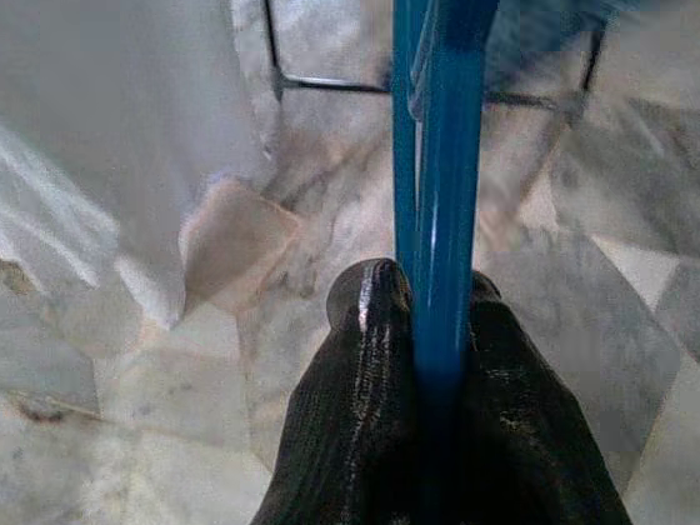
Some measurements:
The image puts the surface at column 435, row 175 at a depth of 2.4 in.
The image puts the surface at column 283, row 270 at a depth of 34.2 in.
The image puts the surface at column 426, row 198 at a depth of 2.4 in.
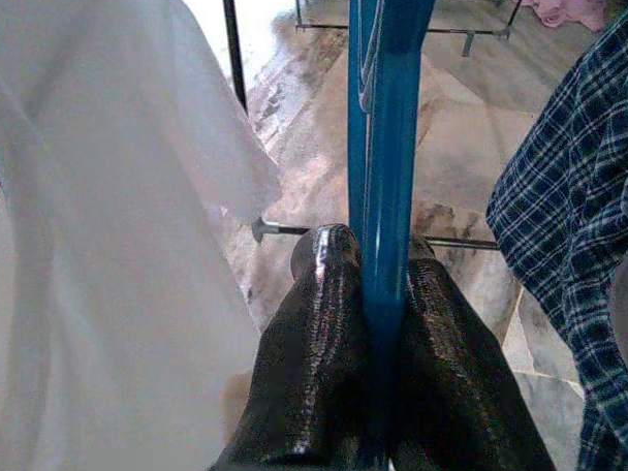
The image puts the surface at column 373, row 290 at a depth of 2.5 in.
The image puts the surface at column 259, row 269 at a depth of 35.9 in.
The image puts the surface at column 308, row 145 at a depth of 41.5 in.
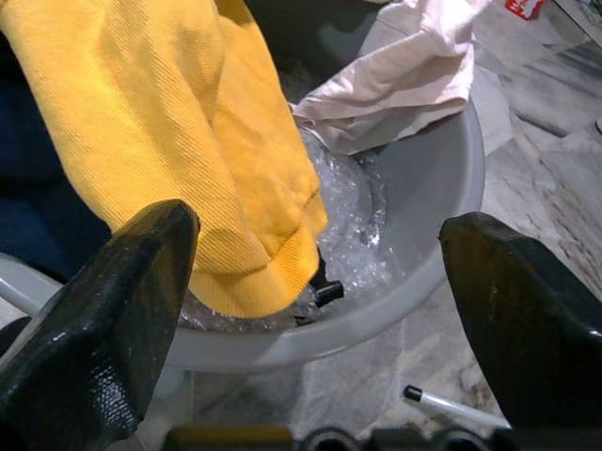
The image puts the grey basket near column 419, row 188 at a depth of 11.2 in.
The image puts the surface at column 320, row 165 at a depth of 11.7 in.
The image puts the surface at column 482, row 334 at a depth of 3.3 in.
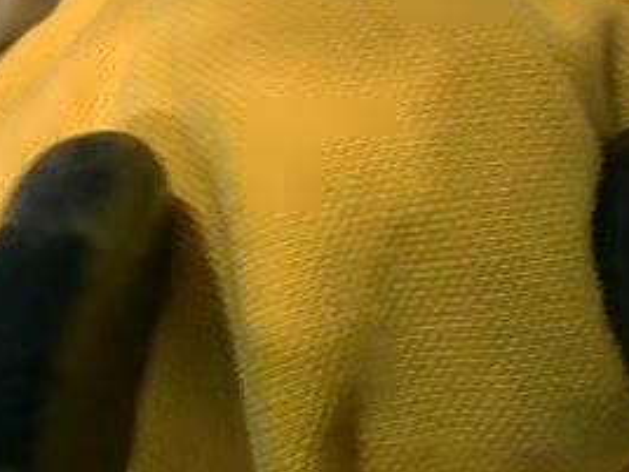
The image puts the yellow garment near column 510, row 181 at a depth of 3.4 in.
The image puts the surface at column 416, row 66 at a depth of 3.5 in.
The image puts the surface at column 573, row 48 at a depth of 3.7 in.
